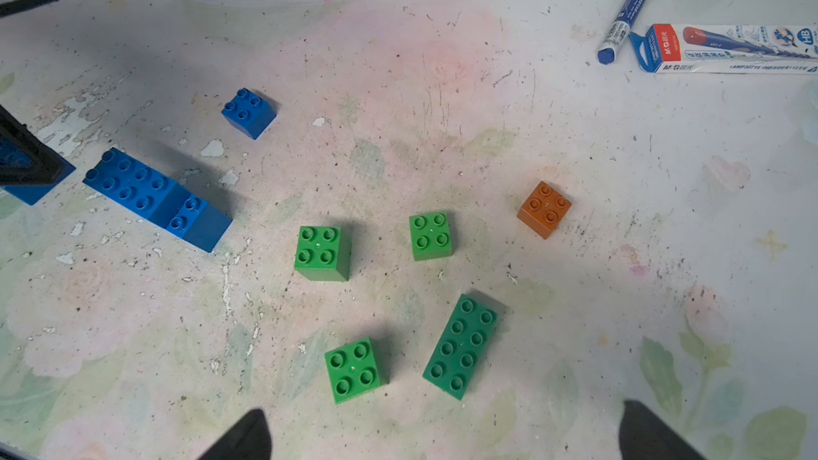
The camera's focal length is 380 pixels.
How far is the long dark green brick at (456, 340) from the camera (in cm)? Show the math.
Physical span ≈ 3.2 cm
Edges: (442, 333), (483, 353)
Span in the image = √((483 − 442)² + (353 − 333)²) = 46 px
Distance from the camera = focal length × physical span / span in the image = 380 × 3.2 / 46 = 26.4 cm
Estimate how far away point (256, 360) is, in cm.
28.9
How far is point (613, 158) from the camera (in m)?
0.350
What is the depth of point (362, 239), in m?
0.323
